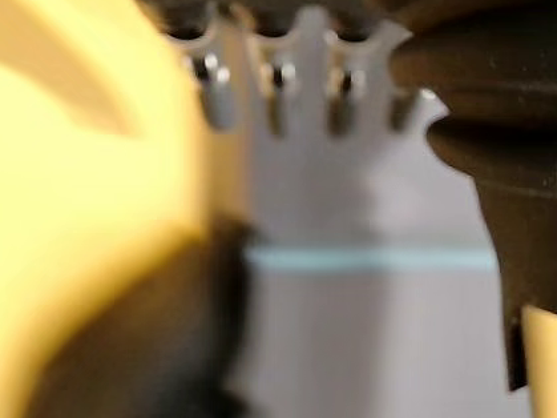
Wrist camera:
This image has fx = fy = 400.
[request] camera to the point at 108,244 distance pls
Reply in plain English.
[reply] The point at 108,244 appears at a camera distance of 6.5 inches.
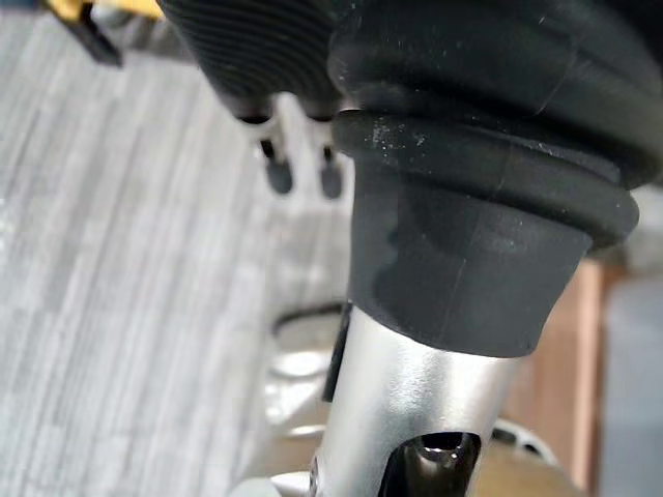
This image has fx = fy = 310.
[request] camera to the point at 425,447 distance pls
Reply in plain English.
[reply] The point at 425,447 appears at a camera distance of 3.2 inches.
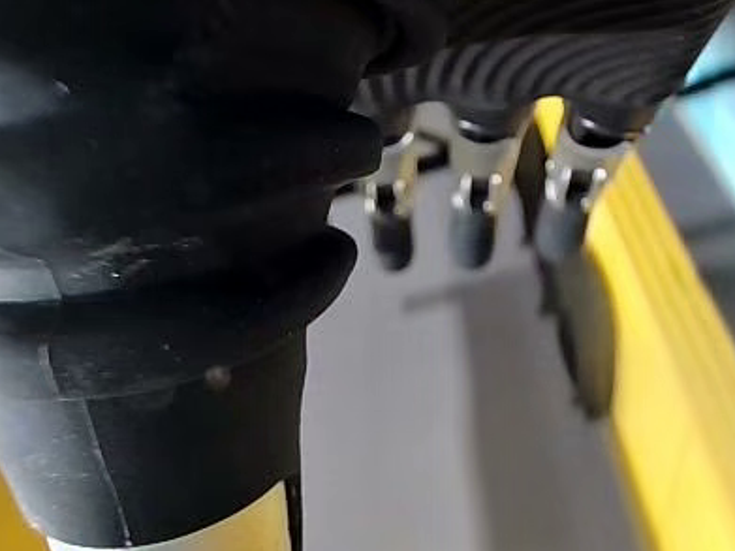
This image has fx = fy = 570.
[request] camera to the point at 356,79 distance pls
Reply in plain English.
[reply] The point at 356,79 appears at a camera distance of 2.9 inches.
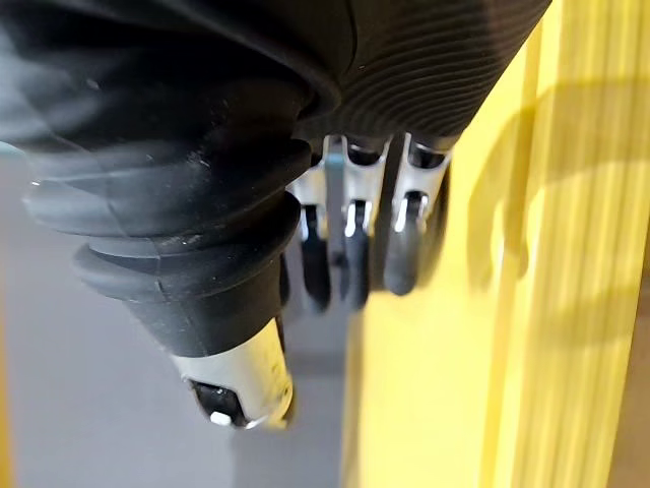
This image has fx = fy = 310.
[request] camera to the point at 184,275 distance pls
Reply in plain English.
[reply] The point at 184,275 appears at a camera distance of 2.6 inches.
